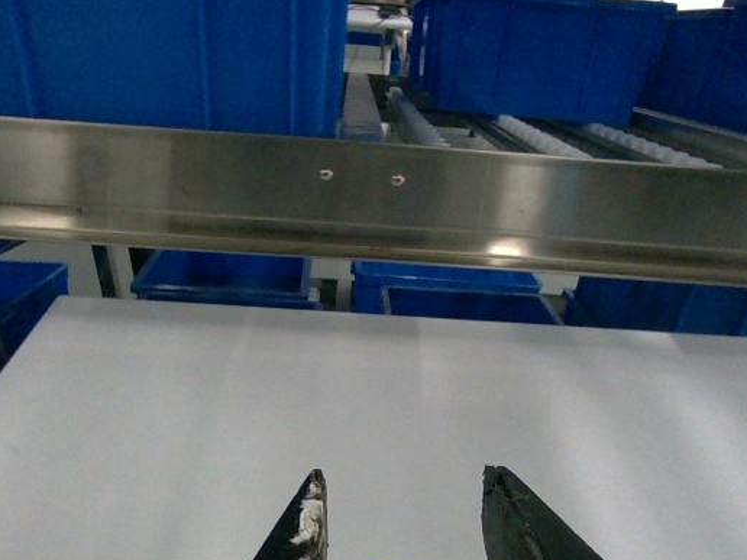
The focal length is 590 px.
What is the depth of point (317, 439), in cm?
45.2
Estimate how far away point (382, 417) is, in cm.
47.3
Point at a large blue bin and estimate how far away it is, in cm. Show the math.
Location: (565, 58)
Opposite edges: (412, 48), (649, 64)
Size in the image = sqrt((649 - 412)**2 + (64 - 48)**2) = 238 px
True size ~ 37.9 cm
Distance from the camera = focal length * true size / size in the image = 590 * 37.9 / 238 = 94.0 cm
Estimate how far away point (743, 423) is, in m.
0.503
